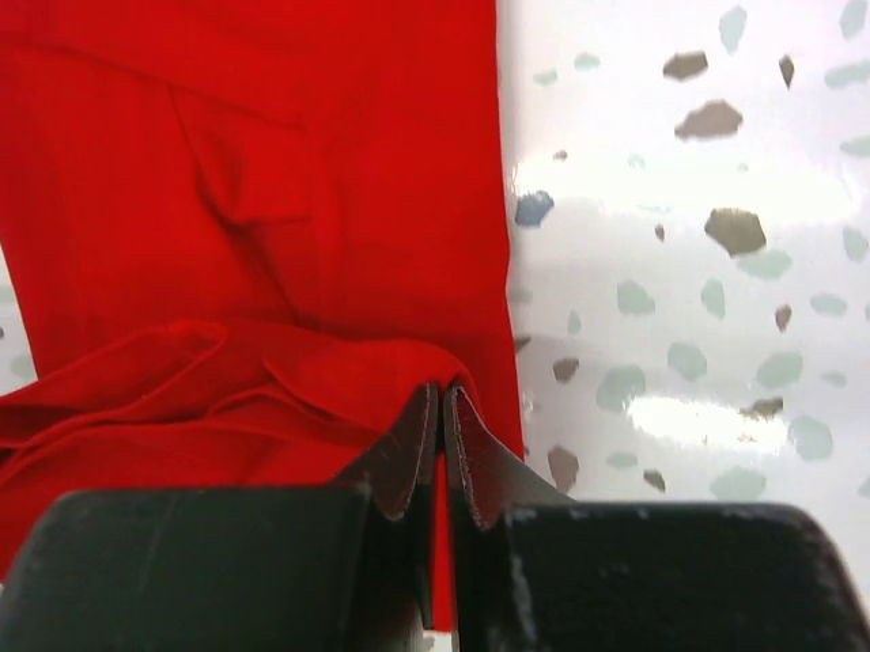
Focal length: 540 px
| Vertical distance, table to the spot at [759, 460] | 0.0 inches. |
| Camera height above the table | 8.1 inches. |
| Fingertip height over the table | 2.6 inches. |
